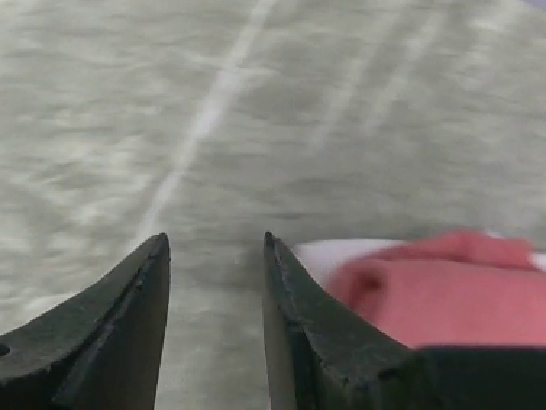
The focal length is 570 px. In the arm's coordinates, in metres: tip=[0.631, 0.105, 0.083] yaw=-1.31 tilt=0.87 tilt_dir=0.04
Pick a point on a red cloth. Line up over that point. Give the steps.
Red cloth: at (462, 287)
Where the gripper would land: (179, 224)
Offset right in the picture ≈ 0.088 m
Offset up in the picture ≈ -0.019 m
Picture right, in the arm's axes = (cos(yaw), sin(yaw)) = (cos(-1.31), sin(-1.31)) = (0.258, -0.966)
Picture up, in the arm's axes = (-sin(yaw), cos(yaw)) = (0.966, 0.258)
Move = offset right × picture right + offset up × picture up = 0.088 × (0.258, -0.966) + (-0.019) × (0.966, 0.258) = (0.004, -0.090) m
Target = tip + move = (0.631, 0.105) + (0.004, -0.090) = (0.635, 0.015) m
Distance to move = √(0.004² + (-0.090)²) = 0.090 m
Lined up before moving (within 0.02 m)? 0.090 ≥ 0.02, so no
